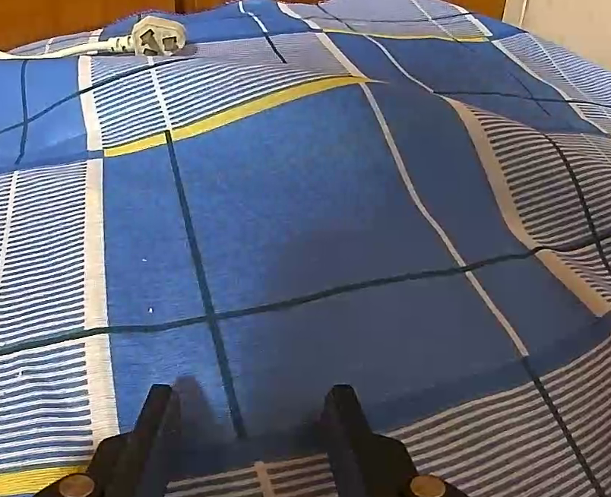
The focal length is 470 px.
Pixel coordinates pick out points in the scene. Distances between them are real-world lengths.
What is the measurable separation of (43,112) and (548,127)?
310mm

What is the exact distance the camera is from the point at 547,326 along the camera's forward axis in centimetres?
15.0

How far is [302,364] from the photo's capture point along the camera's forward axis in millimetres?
134

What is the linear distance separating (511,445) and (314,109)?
16.1cm

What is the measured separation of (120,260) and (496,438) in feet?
0.451

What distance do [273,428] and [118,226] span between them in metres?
0.100

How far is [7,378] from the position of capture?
117 mm

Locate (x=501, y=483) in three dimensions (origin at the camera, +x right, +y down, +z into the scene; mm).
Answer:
(56, 63, 109)

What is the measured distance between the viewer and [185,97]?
0.722 feet

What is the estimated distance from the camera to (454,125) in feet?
0.668

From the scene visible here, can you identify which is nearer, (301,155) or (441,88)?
(301,155)

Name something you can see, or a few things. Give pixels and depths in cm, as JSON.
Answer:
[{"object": "plug", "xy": [154, 35], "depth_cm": 27.7}]

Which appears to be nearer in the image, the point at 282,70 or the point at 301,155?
the point at 301,155

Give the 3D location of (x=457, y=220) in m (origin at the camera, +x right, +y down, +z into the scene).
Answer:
(0.064, -0.012, 0.190)

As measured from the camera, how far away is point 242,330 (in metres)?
0.141

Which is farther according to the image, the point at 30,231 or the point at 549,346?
the point at 30,231

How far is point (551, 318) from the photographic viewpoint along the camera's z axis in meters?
0.152

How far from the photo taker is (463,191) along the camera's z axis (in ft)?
0.650
